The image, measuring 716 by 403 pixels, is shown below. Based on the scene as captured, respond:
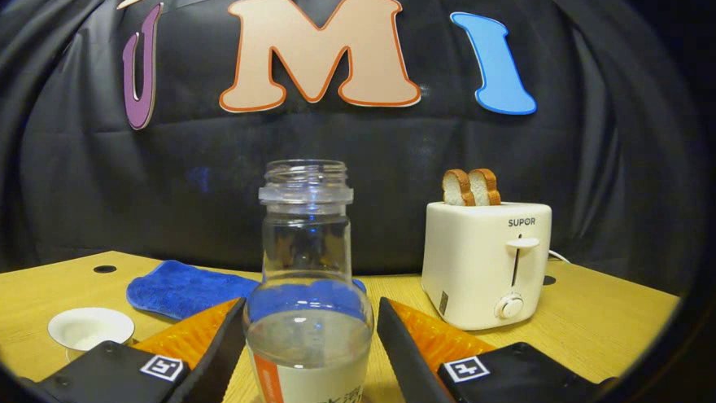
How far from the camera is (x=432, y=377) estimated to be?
0.07m

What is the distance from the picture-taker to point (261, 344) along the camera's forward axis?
96mm

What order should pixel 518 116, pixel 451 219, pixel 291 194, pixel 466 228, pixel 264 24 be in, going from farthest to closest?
pixel 518 116 > pixel 264 24 > pixel 451 219 > pixel 466 228 > pixel 291 194

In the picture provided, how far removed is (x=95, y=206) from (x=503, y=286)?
31.77 inches

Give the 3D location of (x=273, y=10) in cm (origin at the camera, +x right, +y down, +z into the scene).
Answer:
(-16.1, -46.6, 39.5)

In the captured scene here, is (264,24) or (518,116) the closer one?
(264,24)

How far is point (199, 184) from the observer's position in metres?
0.45

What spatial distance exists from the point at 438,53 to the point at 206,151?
53.5 cm

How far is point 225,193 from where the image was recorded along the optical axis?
0.46 metres

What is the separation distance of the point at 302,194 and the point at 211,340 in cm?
8.6

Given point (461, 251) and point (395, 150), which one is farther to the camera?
point (395, 150)

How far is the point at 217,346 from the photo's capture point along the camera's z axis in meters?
0.08

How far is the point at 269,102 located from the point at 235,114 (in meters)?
0.07

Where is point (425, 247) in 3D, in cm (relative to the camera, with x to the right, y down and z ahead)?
(12.4, 9.4, 45.8)

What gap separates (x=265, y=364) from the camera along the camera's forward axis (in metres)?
0.09

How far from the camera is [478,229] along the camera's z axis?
267 mm

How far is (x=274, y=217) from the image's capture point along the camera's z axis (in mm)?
106
